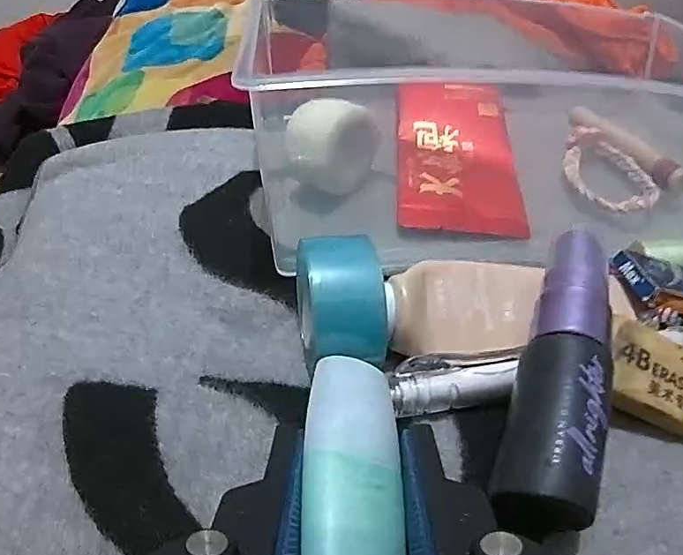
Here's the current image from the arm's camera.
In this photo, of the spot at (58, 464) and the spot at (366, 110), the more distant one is the spot at (366, 110).
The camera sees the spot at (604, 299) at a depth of 14 cm.
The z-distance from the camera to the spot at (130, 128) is 30 cm.
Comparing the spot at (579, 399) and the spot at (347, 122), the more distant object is the spot at (347, 122).
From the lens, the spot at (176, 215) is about 22 cm away.
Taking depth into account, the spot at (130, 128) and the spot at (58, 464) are 23 cm apart.
